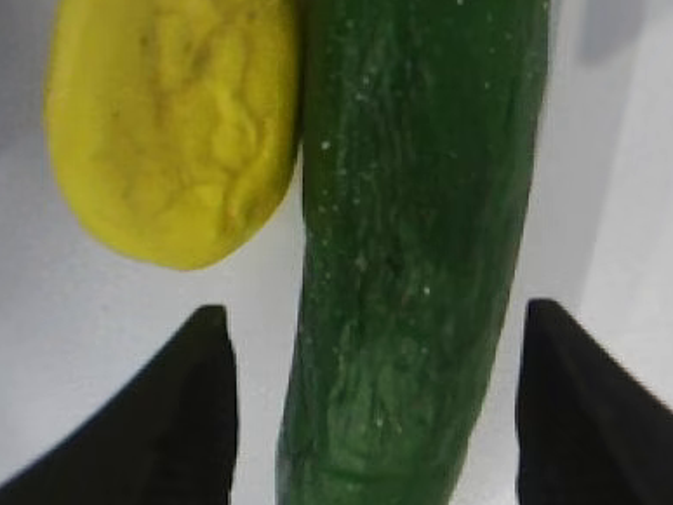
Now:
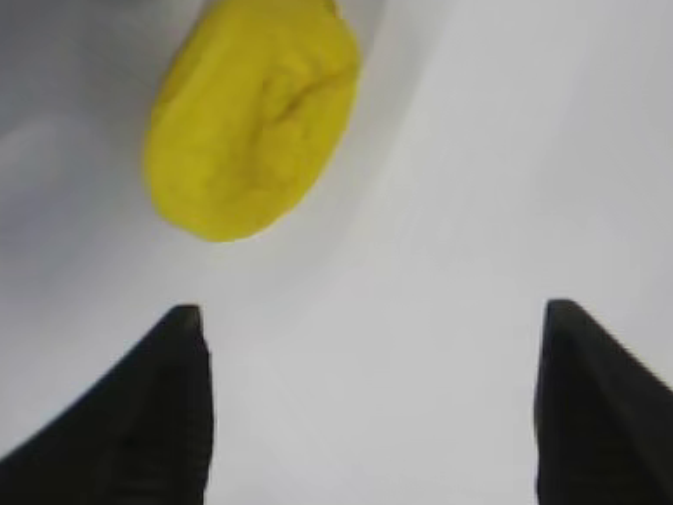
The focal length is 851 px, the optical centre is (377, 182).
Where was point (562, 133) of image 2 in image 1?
[638, 14]
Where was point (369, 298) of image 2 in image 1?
hidden
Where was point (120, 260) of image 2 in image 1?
[112, 303]
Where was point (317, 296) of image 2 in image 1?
hidden
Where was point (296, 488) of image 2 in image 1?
out of view
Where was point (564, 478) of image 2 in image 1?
on the gripper
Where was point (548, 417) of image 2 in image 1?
on the gripper
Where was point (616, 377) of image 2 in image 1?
on the gripper
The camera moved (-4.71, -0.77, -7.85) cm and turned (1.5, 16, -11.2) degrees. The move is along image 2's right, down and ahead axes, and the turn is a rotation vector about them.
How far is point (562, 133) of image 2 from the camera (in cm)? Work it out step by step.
Match in image 1: (638, 14)
Lens distortion: small
With the camera's turn undone = (638, 14) rotated by (-1.5, -16, 11.2) degrees = (417, 73)
Parallax in x = 417 - 562 = -145 px
Pixels from centre = 417 - 377 = 40 px
Depth = (focal length * move right - pixels from centre * move ahead) / parallax = (851 * (-4.71) - 40 * (-7.85)) / (-145) = (-4008.21 - (-314)) / (-145) = -3694.21 / (-145) = 25.5 cm
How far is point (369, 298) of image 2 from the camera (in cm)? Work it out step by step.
Match in image 1: hidden, so can't triangulate
Depth by eye ≈ 26.6 cm
